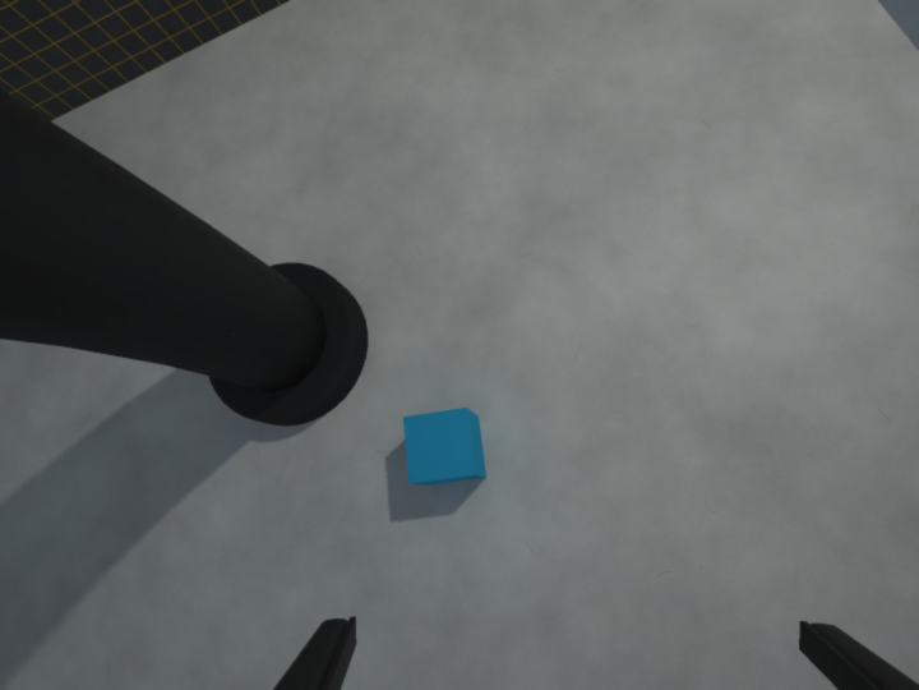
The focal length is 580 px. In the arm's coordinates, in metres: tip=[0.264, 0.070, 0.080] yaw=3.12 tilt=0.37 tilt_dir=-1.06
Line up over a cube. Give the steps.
Cube: pixel (443, 447)
Where the gripper would land: (583, 557)
Gap right in the image ≈ -0.061 m
Gap up in the image ≈ 0.048 m
Image right, in the arm's axes = (cos(yaw), sin(yaw)) = (cos(3.12), sin(3.12)) = (-1.000, 0.022)
Image up, in the arm's axes = (-sin(yaw), cos(yaw)) = (-0.022, -1.000)
Move = gap right · image right + gap up · image up = -0.061 · (-1.000, 0.022) + 0.048 · (-0.022, -1.000) = (0.060, -0.049) m
New position = tip + move = (0.264, 0.070) + (0.060, -0.049) = (0.324, 0.021) m
Distance to move = √(0.060² + (-0.049)²) = 0.077 m
Already lined up (within 0.02 m)? 0.077 ≥ 0.02, so no
